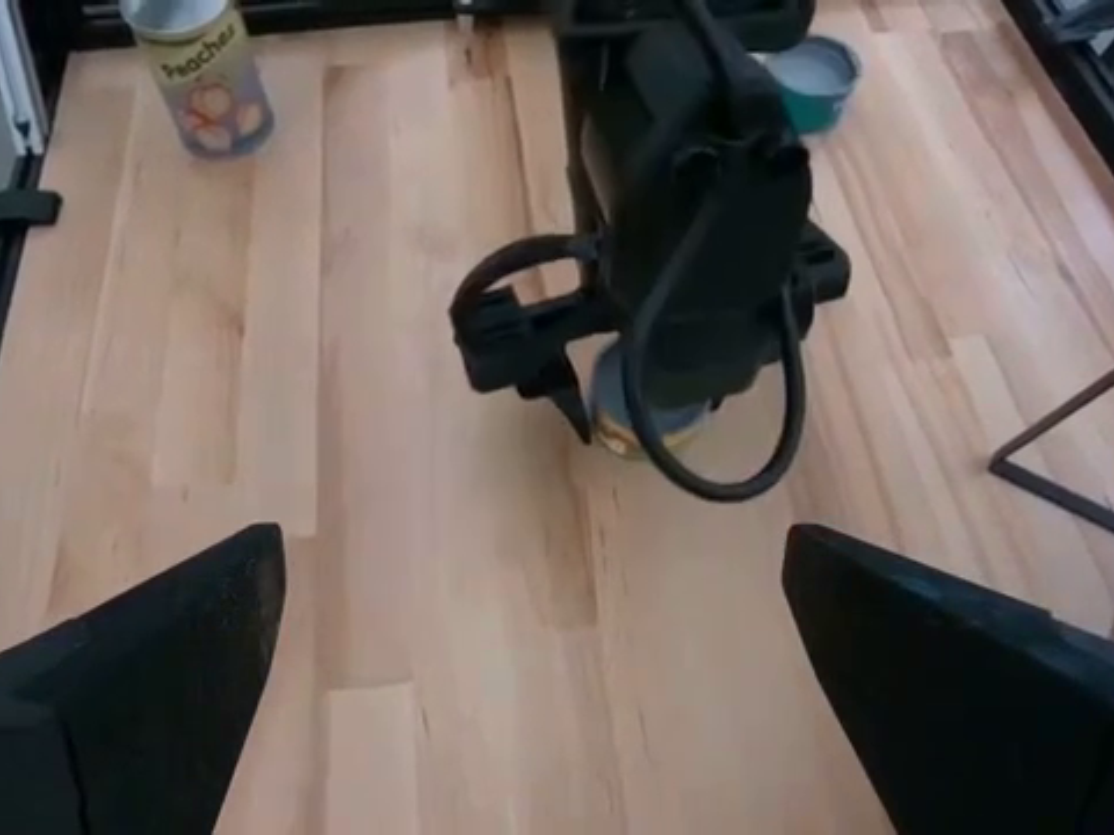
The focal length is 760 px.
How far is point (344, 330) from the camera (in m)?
0.46
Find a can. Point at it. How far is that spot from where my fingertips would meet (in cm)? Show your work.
Where the fingertips would meet: pixel (551, 553), depth ~ 10.9 cm
Can: pixel (193, 42), depth ~ 45.4 cm
Forward = object depth - fingertip depth = 45.4 - 10.9 = 34.5 cm
Right of the fingertips ~ -18.2 cm
Down from the fingertips ~ -24.9 cm
Distance = sqrt(forward**2 + right**2 + down**2) = sqrt(34.5**2 + (-18.2)**2 + (-24.9)**2) = 46.3 cm
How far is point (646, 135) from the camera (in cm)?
22.4
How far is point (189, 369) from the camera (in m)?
0.45
